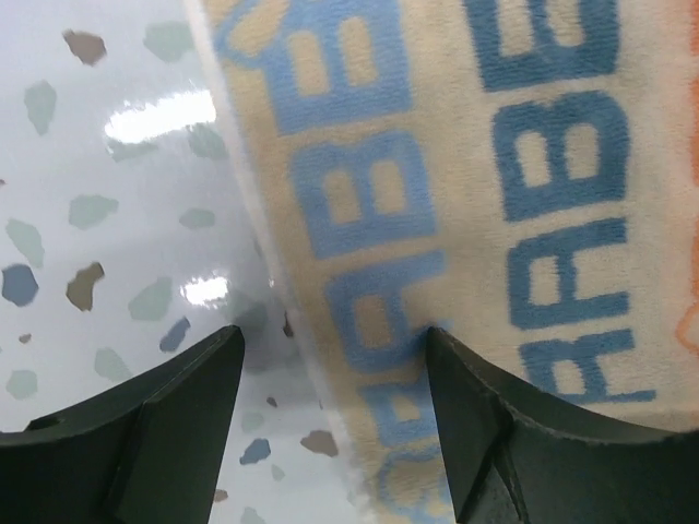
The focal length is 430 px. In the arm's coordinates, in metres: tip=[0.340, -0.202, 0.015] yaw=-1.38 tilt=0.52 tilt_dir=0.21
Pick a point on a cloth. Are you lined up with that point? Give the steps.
Cloth: at (476, 166)
Where the gripper would land: (333, 331)
Gap right in the picture ~ 0.045 m
Gap up in the picture ~ 0.058 m
Picture right, in the arm's axes = (cos(yaw), sin(yaw)) = (cos(-1.38), sin(-1.38)) = (0.190, -0.982)
Picture up, in the arm's axes = (-sin(yaw), cos(yaw)) = (0.982, 0.190)
Move = gap right * picture right + gap up * picture up = 0.045 * (0.190, -0.982) + 0.058 * (0.982, 0.190) = (0.066, -0.033) m
New position = tip + move = (0.340, -0.202) + (0.066, -0.033) = (0.406, -0.235) m
Distance to move = sqrt(0.066**2 + (-0.033)**2) = 0.074 m
Lined up (within 0.02 m)? 0.074 >= 0.02, so no
